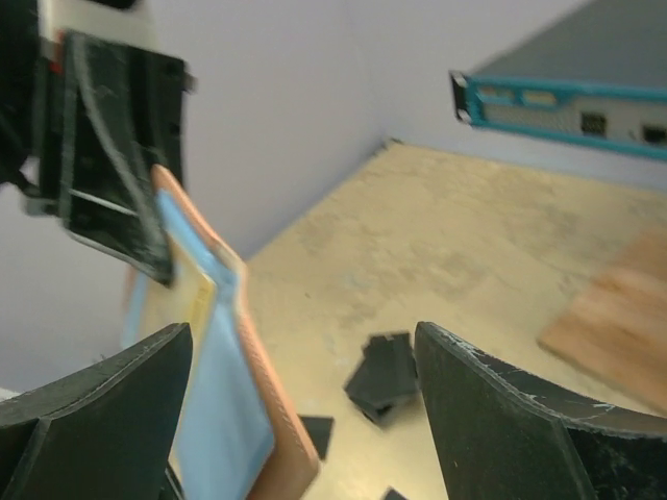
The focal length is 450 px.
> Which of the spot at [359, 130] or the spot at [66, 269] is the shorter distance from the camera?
the spot at [66, 269]
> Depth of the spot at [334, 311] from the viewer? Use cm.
approximately 67.1 cm
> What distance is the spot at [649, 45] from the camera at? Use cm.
approximately 30.0 cm
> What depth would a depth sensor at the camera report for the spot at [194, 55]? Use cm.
approximately 71.4 cm
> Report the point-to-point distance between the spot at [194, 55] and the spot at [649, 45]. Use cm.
approximately 62.0 cm
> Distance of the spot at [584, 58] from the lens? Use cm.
approximately 31.7 cm
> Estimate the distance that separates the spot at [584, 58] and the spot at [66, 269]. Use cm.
approximately 71.7 cm
